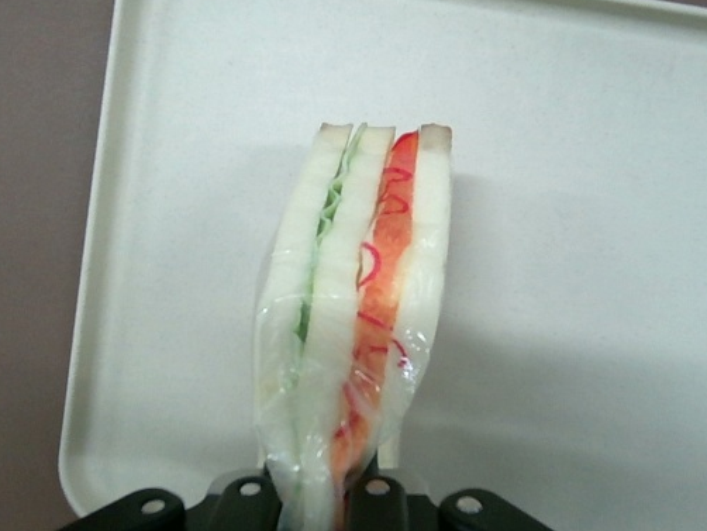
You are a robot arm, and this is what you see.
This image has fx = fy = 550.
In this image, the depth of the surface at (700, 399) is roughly 0.232 meters.
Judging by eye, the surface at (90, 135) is 0.248 meters from the camera.
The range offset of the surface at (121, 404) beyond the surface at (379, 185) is 0.101 meters.
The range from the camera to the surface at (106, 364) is 0.253 meters.
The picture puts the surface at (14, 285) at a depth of 0.255 meters.
